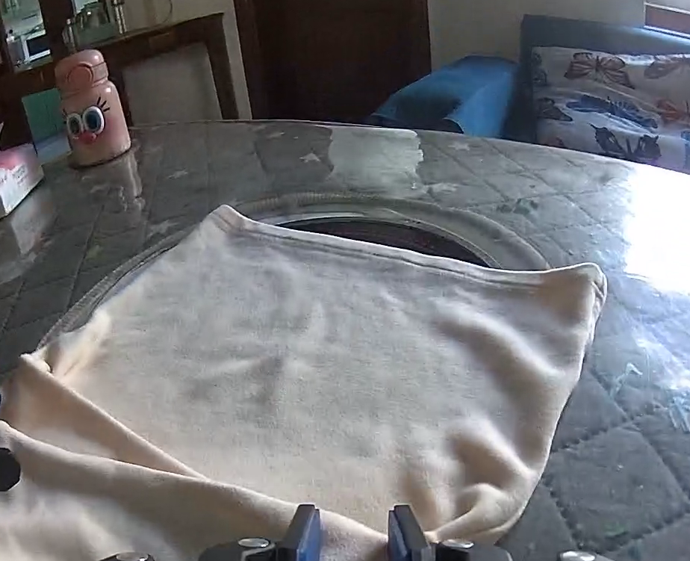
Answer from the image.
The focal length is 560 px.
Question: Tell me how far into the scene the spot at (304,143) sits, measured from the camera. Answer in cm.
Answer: Around 60.2 centimeters

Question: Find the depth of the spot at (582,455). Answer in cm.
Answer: Around 20.9 centimeters

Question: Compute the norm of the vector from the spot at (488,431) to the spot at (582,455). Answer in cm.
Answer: Around 4.3 centimeters

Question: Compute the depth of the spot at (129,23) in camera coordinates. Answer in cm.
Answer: Around 240.3 centimeters

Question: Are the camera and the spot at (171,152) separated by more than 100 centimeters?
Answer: No

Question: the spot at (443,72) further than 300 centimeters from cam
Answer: No

